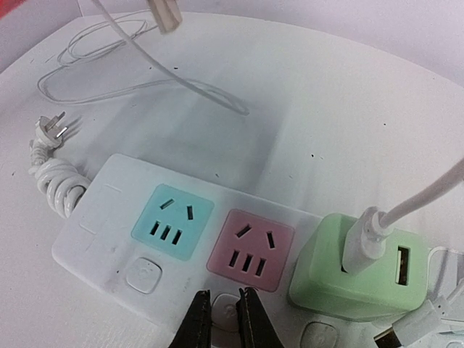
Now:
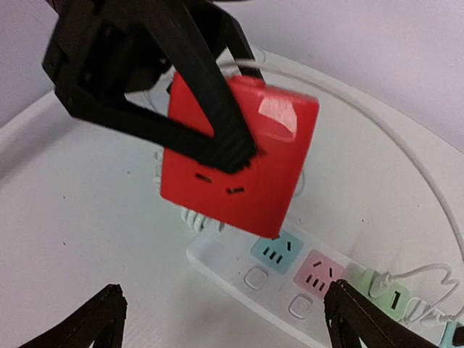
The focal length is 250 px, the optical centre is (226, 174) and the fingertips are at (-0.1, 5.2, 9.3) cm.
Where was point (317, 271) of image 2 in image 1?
[245, 243]
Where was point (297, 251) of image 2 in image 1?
[205, 219]
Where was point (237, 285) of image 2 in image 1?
[117, 291]
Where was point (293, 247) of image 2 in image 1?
[198, 213]
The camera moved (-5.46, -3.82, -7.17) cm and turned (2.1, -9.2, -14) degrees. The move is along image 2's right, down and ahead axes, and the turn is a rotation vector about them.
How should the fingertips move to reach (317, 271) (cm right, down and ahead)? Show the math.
In image 1: (245, 243)
Lens distortion: too large to triangulate
Depth ≈ 18.1 cm
Right of the camera ≈ 7.2 cm
Down from the camera ≈ 7.8 cm
Offset = (right, down, depth) − fingertips = (7.2, 7.8, 18.1) − (-0.1, 5.2, 9.3) = (7.3, 2.6, 8.8) cm
Would the fingertips close on that exact spot? no
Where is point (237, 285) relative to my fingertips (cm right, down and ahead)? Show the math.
In image 1: (117, 291)
Lens distortion: too large to triangulate
Depth ≈ 17.7 cm
Right of the camera ≈ 0.8 cm
Down from the camera ≈ 8.4 cm
Offset = (right, down, depth) − fingertips = (0.8, 8.4, 17.7) − (-0.1, 5.2, 9.3) = (0.9, 3.2, 8.4) cm
Would the fingertips close on that exact spot? no
